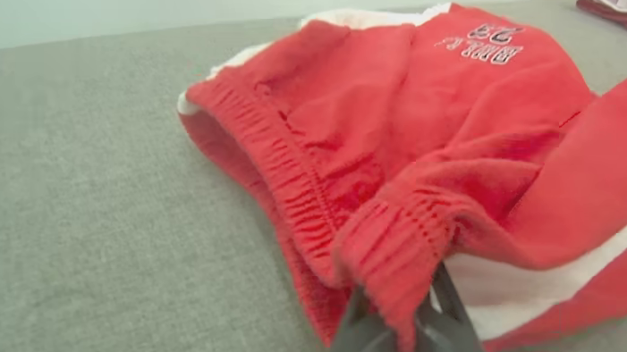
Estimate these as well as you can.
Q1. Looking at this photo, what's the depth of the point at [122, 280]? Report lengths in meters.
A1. 0.161 meters

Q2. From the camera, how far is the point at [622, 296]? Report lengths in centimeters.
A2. 14.5 centimeters

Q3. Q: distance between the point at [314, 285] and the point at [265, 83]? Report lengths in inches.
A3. 3.5 inches

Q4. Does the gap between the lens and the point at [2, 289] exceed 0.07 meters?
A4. yes

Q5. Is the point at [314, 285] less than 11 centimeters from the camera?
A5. no

